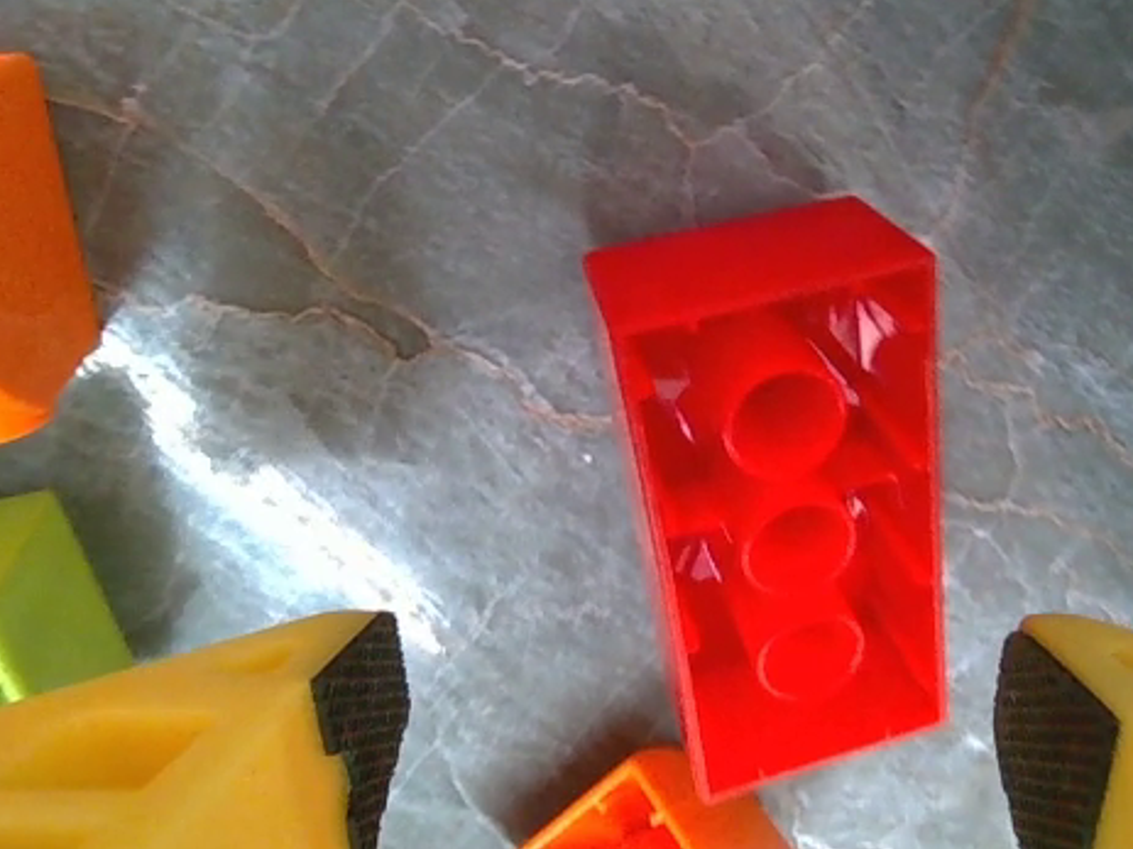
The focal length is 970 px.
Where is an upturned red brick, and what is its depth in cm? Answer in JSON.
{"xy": [774, 497], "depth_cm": 10.0}
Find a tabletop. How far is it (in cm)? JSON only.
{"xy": [407, 8], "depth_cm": 9.3}
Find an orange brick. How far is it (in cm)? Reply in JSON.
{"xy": [639, 835], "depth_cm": 12.8}
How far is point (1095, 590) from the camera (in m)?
0.15
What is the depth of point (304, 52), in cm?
9.2
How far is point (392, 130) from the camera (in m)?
0.10
